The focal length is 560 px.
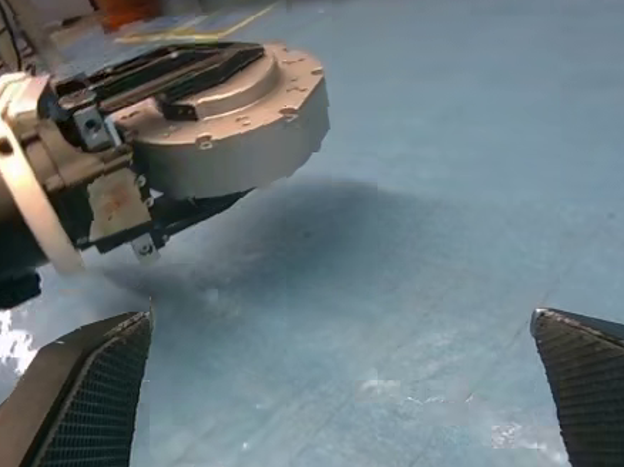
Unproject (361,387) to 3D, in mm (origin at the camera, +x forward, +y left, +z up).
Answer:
(202, -18, -56)

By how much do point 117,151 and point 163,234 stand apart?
5.2 cm

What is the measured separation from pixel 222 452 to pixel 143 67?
0.15m

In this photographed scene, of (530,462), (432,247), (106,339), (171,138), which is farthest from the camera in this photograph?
(432,247)

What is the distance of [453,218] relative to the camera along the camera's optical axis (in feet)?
0.87

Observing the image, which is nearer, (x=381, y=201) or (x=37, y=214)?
(x=37, y=214)

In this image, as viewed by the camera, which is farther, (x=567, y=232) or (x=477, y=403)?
(x=567, y=232)

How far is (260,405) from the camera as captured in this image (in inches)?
8.15

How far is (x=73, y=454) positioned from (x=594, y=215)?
231mm

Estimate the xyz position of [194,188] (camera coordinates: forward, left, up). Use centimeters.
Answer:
(21.5, 4.5, 1.7)

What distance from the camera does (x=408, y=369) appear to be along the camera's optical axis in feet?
0.67

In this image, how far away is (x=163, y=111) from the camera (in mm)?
215

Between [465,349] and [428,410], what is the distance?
1.14 inches

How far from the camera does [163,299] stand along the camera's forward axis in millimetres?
275

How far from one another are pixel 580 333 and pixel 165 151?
0.511 feet

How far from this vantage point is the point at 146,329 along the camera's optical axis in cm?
9.8

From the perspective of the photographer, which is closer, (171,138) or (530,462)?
(530,462)

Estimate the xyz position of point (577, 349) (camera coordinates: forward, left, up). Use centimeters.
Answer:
(9.0, -4.2, -1.8)

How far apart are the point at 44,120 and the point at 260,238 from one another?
12.8 centimetres

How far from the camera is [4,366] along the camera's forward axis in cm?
26.5

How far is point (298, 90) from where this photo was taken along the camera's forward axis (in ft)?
0.75

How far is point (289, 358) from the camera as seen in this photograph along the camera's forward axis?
0.22m

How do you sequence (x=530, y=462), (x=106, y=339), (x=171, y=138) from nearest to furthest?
(x=106, y=339), (x=530, y=462), (x=171, y=138)
